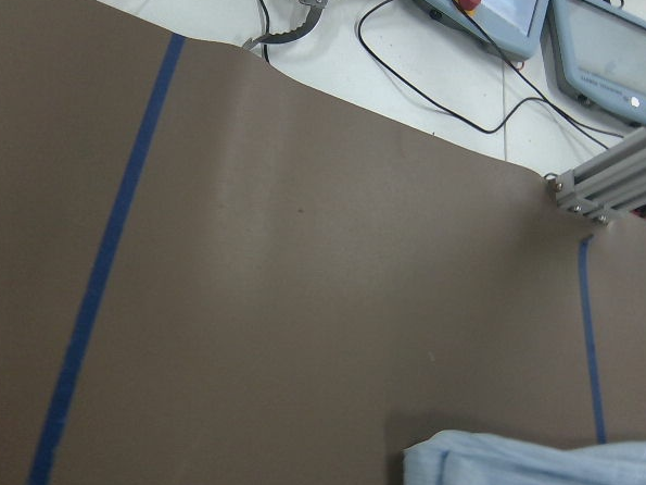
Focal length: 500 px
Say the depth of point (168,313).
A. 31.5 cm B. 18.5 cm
A
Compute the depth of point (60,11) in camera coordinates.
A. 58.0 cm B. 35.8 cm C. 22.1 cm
B
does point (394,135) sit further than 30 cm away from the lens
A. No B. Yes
B
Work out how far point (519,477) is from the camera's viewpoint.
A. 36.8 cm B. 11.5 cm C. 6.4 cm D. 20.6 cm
A
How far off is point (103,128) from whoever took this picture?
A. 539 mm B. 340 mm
B
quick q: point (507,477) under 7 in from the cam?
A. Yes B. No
B
